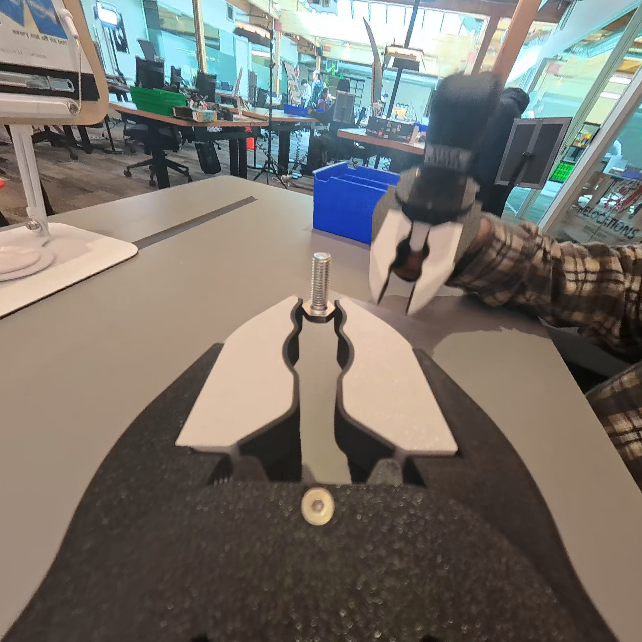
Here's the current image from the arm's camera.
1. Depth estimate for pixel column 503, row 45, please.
It's roughly 2.935 metres from the lens.
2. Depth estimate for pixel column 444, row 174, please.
It's roughly 0.263 metres from the lens.
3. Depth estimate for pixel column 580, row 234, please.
It's roughly 3.040 metres from the lens.
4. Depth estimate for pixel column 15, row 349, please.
It's roughly 0.227 metres from the lens.
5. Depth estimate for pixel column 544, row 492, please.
It's roughly 0.201 metres from the lens.
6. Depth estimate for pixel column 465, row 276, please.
It's roughly 0.334 metres from the lens.
